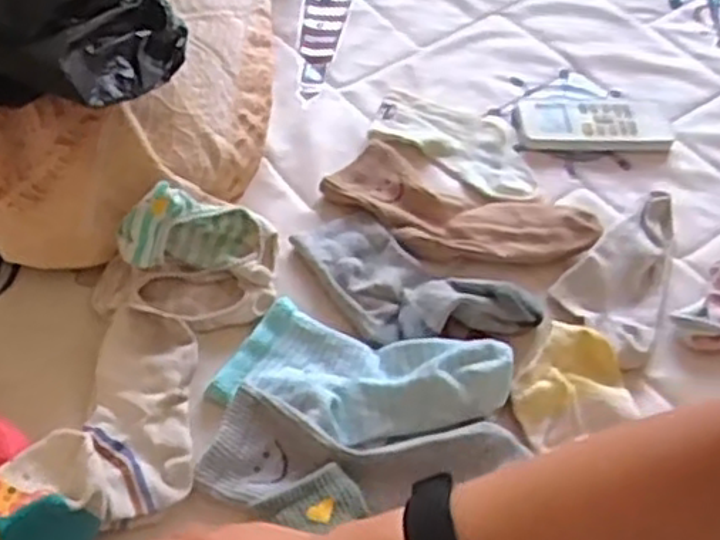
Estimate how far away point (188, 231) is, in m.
0.604
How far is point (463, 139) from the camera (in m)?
0.748
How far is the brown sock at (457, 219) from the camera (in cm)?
68.7
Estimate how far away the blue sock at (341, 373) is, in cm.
58.1
